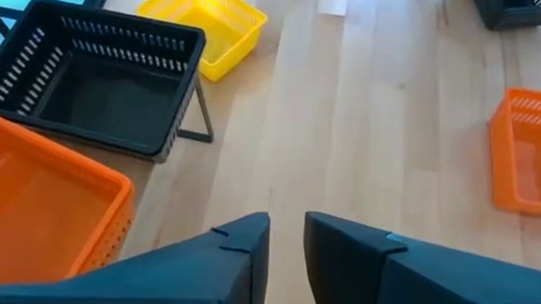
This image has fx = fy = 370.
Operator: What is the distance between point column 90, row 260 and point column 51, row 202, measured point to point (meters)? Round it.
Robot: approx. 0.08 m
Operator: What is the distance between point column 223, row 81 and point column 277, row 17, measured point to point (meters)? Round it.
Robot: approx. 0.16 m
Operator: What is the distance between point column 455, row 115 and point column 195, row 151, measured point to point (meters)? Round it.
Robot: approx. 0.37 m
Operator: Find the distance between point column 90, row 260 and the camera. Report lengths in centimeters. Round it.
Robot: approx. 23 cm
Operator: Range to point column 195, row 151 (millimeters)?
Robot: approx. 488 mm
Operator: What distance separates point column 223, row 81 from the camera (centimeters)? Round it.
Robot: approx. 55 cm
